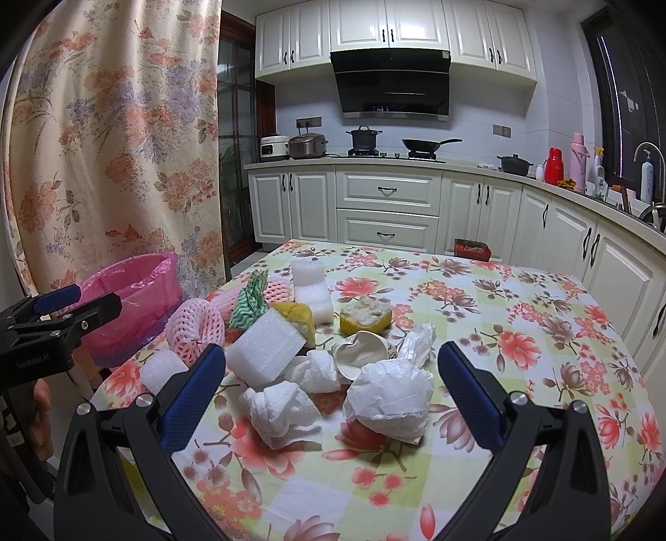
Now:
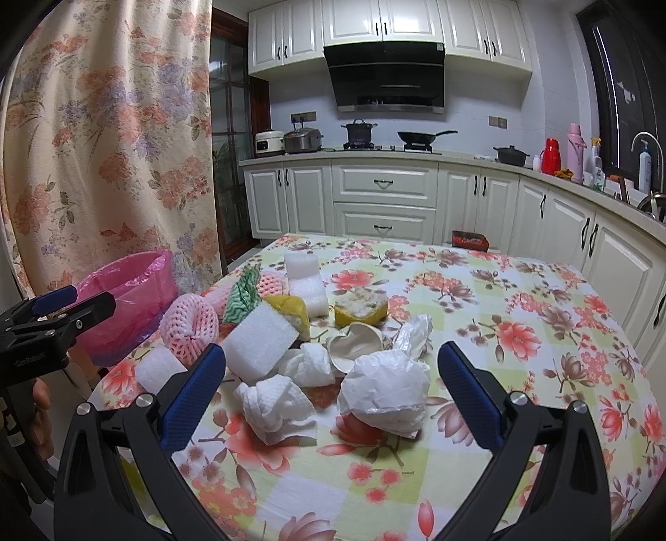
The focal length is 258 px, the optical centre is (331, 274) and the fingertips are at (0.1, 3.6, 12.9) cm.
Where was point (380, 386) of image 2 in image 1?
[386, 393]
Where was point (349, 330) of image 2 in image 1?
[355, 338]
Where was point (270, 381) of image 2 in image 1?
[278, 387]
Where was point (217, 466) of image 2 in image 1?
[222, 469]
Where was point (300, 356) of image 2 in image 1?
[306, 362]
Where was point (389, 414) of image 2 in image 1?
[394, 420]
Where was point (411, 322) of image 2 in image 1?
[415, 331]
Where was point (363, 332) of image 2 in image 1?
[369, 341]
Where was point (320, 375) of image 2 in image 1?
[326, 381]
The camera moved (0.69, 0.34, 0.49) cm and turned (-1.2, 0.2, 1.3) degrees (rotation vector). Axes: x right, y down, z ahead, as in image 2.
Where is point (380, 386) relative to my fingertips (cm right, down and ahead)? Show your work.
In image 1: (386, 393)
Lens distortion: small
With the camera's turn undone = (386, 393) rotated by (1.2, -0.2, -1.3) degrees = (387, 385)
Parallax in x = 387 - 380 = 7 px, too small to triangulate
Depth ≈ 18.4 cm
Right of the camera ≈ 3.8 cm
Down from the camera ≈ 8.7 cm
From the fingertips = (right, down, depth) - fingertips = (3.8, 8.7, 18.4) - (0.1, 3.6, 12.9) = (3.7, 5.1, 5.5) cm
Between the fingers? no
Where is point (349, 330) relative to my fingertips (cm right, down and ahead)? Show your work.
In image 1: (355, 338)
Lens distortion: small
With the camera's turn undone = (355, 338) rotated by (1.2, -0.2, -1.3) degrees = (355, 332)
Parallax in x = 355 - 349 = 6 px, too small to triangulate
Depth ≈ 24.1 cm
Right of the camera = (x - centre x) × depth / focal length = (349 - 331) × 24.1 / 258 = 1.7 cm
Down from the camera = (y - centre y) × depth / focal length = (330 - 274) × 24.1 / 258 = 5.2 cm
From the fingertips = (right, down, depth) - fingertips = (1.7, 5.2, 24.1) - (0.1, 3.6, 12.9) = (1.6, 1.6, 11.2) cm
Between the fingers? no
